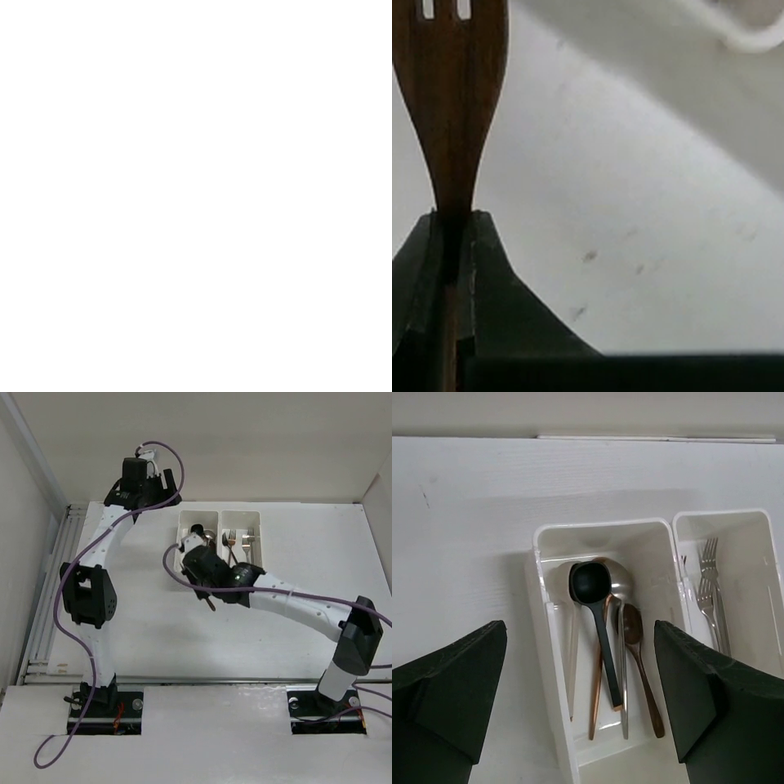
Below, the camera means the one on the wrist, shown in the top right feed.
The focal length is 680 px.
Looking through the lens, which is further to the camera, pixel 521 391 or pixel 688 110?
pixel 688 110

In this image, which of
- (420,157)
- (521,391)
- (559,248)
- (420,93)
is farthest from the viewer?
(559,248)

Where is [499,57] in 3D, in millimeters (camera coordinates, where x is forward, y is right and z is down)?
(128, -17, -27)

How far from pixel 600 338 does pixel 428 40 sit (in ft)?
0.748

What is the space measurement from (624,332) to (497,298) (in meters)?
0.242

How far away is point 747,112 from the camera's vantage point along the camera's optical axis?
327 millimetres

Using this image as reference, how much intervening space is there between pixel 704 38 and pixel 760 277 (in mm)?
116

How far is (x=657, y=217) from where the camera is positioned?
32.6cm

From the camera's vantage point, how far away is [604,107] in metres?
0.312

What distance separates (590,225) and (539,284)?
36 mm

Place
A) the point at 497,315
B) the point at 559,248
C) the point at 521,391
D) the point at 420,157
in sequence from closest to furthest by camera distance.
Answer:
1. the point at 521,391
2. the point at 497,315
3. the point at 420,157
4. the point at 559,248

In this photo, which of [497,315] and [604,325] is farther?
[604,325]

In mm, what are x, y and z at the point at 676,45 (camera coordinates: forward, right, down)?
(315, 40, -69)

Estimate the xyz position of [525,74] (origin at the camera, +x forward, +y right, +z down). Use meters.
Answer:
(0.301, -0.028, -0.054)

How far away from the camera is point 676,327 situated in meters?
0.336

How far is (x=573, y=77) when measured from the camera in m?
0.307

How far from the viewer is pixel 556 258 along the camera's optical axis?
1.044 feet

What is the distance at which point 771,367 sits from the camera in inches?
1.40

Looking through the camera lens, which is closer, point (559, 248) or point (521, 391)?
point (521, 391)

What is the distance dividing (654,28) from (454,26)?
0.200 meters

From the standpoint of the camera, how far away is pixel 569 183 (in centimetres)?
31.4

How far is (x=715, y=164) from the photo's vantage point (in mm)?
328

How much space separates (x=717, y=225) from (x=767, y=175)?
33 millimetres
